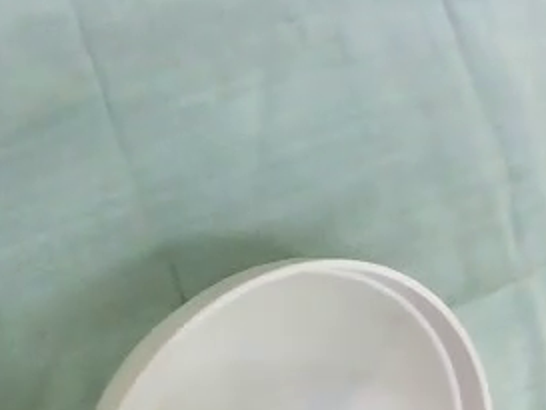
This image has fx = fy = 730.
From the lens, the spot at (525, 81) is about 24 cm away.
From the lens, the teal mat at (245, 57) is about 21 cm away.
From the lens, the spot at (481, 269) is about 23 cm away.
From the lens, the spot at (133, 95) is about 20 cm away.
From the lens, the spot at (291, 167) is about 21 cm away.
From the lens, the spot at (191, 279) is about 20 cm away.
